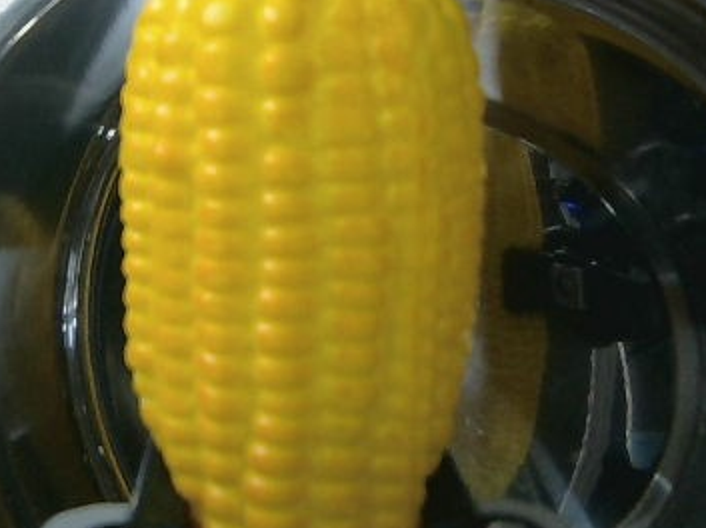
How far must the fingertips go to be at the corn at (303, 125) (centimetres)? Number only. 7.4
